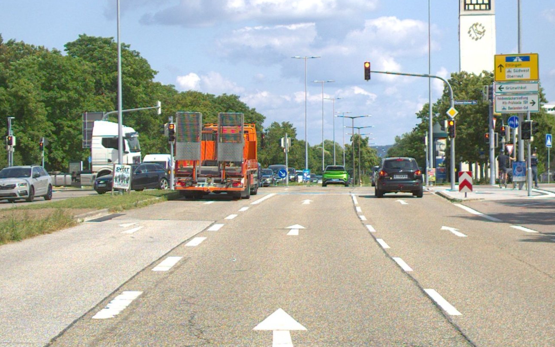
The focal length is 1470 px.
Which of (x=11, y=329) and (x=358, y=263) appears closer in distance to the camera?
(x=11, y=329)

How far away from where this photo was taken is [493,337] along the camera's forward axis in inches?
512

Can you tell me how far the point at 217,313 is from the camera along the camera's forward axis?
14968mm

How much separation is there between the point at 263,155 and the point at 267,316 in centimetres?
4695

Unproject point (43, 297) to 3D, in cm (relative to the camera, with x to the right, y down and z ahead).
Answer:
(-260, 137, 1638)

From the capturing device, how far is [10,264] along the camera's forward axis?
70.2ft

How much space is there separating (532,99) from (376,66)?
7.59 meters

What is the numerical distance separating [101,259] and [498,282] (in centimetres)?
657

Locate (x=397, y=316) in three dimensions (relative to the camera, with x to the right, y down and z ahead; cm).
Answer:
(121, 143, 1473)

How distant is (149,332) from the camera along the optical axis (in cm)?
1326

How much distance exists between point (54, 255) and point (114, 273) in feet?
12.7

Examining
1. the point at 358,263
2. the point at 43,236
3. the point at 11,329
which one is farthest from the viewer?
the point at 43,236

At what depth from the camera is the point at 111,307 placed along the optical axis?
50.5 feet

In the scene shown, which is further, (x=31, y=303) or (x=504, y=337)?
(x=31, y=303)

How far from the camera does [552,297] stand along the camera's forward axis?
55.4ft

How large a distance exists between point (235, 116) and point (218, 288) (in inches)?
1394

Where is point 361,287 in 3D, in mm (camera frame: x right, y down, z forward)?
(1041, 1398, 18152)

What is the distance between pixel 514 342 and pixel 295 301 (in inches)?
160

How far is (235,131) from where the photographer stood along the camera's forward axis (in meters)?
53.0

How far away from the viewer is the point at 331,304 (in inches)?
628

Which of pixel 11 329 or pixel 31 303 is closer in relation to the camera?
pixel 11 329

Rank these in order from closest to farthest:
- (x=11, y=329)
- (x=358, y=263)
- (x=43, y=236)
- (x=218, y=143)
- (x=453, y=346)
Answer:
(x=453, y=346), (x=11, y=329), (x=358, y=263), (x=43, y=236), (x=218, y=143)

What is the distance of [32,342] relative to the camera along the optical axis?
12.4 metres
